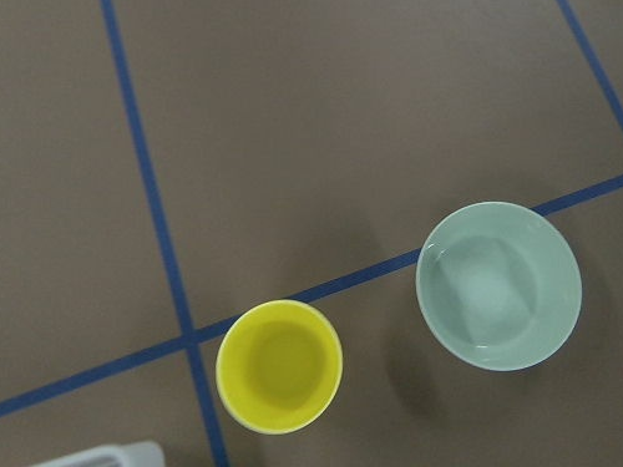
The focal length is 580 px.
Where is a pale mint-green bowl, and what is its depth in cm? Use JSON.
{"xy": [497, 273], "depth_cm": 45.7}
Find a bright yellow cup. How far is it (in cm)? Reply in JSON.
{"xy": [279, 355], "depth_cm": 43.2}
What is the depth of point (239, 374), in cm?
40.8
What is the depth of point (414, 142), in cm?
49.1
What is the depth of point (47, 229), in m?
0.455
